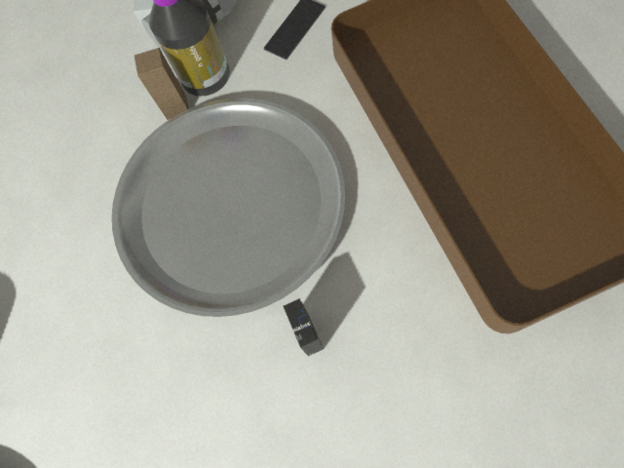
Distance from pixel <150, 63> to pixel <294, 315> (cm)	30.3
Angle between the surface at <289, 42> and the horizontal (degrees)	1
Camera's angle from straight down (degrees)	21
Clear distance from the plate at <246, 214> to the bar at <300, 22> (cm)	7.5
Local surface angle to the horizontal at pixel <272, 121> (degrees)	27
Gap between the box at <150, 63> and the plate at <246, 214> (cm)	0.9
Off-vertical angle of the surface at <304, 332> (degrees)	90
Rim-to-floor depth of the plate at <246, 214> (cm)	1.5
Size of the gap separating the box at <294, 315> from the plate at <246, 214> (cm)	1.8
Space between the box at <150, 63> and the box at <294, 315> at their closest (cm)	27.7
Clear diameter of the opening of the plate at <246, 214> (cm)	24.1
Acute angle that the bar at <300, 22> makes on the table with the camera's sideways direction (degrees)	58
